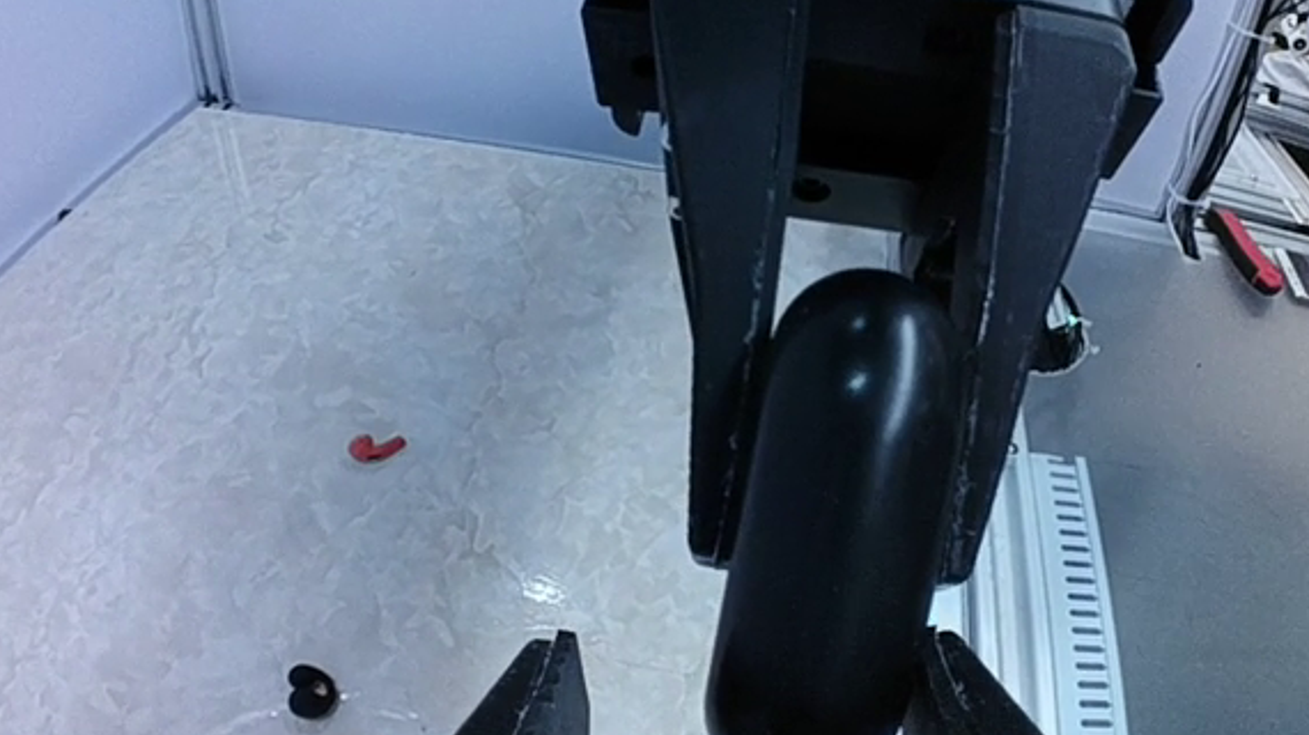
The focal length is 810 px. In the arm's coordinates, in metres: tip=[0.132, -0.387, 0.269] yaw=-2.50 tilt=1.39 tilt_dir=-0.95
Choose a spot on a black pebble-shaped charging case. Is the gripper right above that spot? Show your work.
Black pebble-shaped charging case: pixel (834, 637)
Spot straight below the gripper: (740, 672)
Error right in the image ≈ 0.007 m
Error up in the image ≈ -0.006 m (as if seen from straight overhead; perspective puts the point's pixel above the landing spot)
Image right, in the arm's axes = (cos(yaw), sin(yaw)) = (cos(-2.50), sin(-2.50)) = (-0.801, -0.598)
Image up, in the arm's axes = (-sin(yaw), cos(yaw)) = (0.598, -0.801)
Move = error right · image right + error up · image up = 0.007 · (-0.801, -0.598) + (-0.006) · (0.598, -0.801) = (-0.009, 0.001) m
New position = tip + move = (0.132, -0.387) + (-0.009, 0.001) = (0.123, -0.386) m
Distance to move = √((-0.009)² + 0.001²) = 0.009 m
Lined up (within 0.02 m)? 0.009 < 0.02, so yes
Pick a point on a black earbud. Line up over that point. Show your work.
Black earbud: pixel (313, 692)
Spot straight below the gripper: (740, 672)
Error right in the image ≈ -0.166 m
Error up in the image ≈ 0.084 m (as if seen from straight overhead; perspective puts the point's pixel below the landing spot)
Image right, in the arm's axes = (cos(yaw), sin(yaw)) = (cos(-2.50), sin(-2.50)) = (-0.801, -0.598)
Image up, in the arm's axes = (-sin(yaw), cos(yaw)) = (0.598, -0.801)
Move = error right · image right + error up · image up = -0.166 · (-0.801, -0.598) + 0.084 · (0.598, -0.801) = (0.183, 0.032) m
New position = tip + move = (0.132, -0.387) + (0.183, 0.032) = (0.315, -0.355) m
Distance to move = √(0.183² + 0.032²) = 0.186 m
Lined up before moving (within 0.02 m)? 0.186 ≥ 0.02, so no
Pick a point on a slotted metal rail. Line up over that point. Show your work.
Slotted metal rail: pixel (1041, 637)
Spot straight below the gripper: (740, 672)
Error right in the image ≈ 0.185 m
Error up in the image ≈ 0.138 m
Image right, in the arm's axes = (cos(yaw), sin(yaw)) = (cos(-2.50), sin(-2.50)) = (-0.801, -0.598)
Image up, in the arm's axes = (-sin(yaw), cos(yaw)) = (0.598, -0.801)
Move = error right · image right + error up · image up = 0.185 · (-0.801, -0.598) + 0.138 · (0.598, -0.801) = (-0.066, -0.221) m
New position = tip + move = (0.132, -0.387) + (-0.066, -0.221) = (0.066, -0.608) m
Distance to move = √((-0.066)² + (-0.221)²) = 0.231 m
Lined up before moving (within 0.02 m)? 0.231 ≥ 0.02, so no
